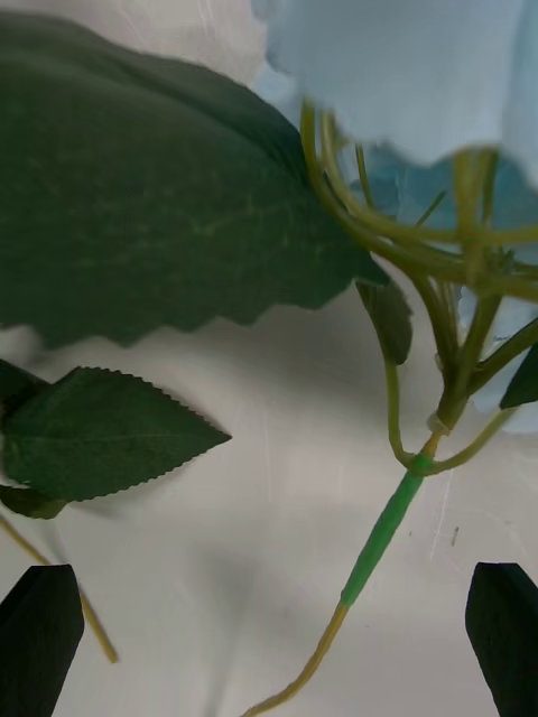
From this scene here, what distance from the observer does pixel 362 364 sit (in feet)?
0.450

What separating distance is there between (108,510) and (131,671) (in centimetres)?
7.6

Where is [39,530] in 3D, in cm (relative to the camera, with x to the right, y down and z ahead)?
(-8.9, 6.8, 17.4)

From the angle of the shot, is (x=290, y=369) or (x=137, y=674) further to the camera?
(x=137, y=674)

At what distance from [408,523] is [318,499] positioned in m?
0.031

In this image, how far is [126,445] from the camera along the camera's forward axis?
0.460 ft

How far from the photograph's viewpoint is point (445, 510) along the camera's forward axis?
0.469 ft

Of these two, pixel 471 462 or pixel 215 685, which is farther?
pixel 215 685

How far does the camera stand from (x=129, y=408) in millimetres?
137

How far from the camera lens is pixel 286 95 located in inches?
4.82

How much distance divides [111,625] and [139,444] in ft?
0.304

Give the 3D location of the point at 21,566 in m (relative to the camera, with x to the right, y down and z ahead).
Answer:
(-0.099, 0.085, 0.179)

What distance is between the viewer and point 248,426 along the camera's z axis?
0.486ft

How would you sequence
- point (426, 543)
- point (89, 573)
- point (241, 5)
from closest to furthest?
1. point (241, 5)
2. point (426, 543)
3. point (89, 573)

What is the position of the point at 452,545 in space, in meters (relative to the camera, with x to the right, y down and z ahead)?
(0.063, 0.061, 0.145)

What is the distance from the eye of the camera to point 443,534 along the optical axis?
0.145 meters

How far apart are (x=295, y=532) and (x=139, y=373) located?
7.8cm

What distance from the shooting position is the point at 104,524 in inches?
6.60

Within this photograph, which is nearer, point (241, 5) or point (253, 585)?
point (241, 5)

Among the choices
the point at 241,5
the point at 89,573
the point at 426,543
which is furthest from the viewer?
the point at 89,573

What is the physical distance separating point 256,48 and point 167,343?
9.1cm

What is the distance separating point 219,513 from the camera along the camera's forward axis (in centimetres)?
15.8
